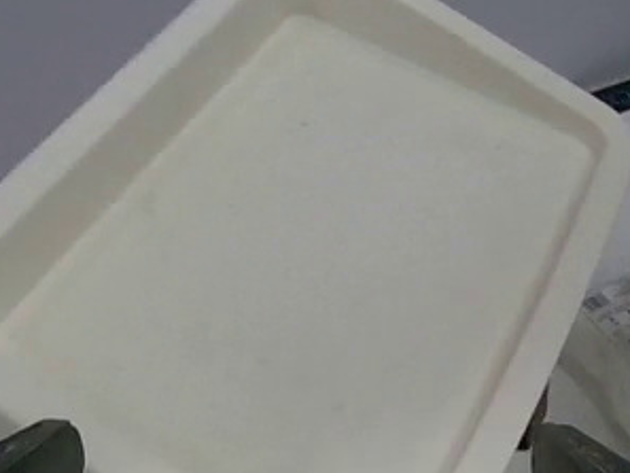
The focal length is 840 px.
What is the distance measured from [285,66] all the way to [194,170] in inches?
3.02

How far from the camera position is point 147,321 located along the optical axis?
0.305 m

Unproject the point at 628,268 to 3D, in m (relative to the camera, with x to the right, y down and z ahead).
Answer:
(0.253, 0.026, 0.667)

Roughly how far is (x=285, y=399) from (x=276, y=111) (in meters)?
0.143

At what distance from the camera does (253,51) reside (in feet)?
1.271

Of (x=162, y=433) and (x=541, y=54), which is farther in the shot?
(x=541, y=54)

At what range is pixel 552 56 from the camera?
73.5 centimetres

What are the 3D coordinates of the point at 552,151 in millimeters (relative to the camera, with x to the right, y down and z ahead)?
(107, -38, 382)

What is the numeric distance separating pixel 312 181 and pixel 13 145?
0.232 meters

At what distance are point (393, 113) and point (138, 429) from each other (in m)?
0.189

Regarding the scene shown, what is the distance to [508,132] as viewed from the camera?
38.7 centimetres

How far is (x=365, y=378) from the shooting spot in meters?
0.301

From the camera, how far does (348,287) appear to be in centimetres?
32.6

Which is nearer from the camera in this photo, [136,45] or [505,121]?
[505,121]

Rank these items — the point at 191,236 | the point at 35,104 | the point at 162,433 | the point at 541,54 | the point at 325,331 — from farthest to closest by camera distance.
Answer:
the point at 541,54
the point at 35,104
the point at 191,236
the point at 325,331
the point at 162,433

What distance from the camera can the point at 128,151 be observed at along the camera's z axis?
1.075ft

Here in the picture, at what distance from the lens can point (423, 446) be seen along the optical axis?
0.934 ft

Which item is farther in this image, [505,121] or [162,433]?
[505,121]

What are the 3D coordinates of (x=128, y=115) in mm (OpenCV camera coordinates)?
(-70, -44, 321)

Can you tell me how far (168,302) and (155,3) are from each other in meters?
0.236

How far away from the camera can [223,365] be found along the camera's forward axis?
298mm

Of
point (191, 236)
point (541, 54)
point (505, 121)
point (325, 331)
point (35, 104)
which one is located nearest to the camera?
point (325, 331)

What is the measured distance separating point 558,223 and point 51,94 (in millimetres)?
297
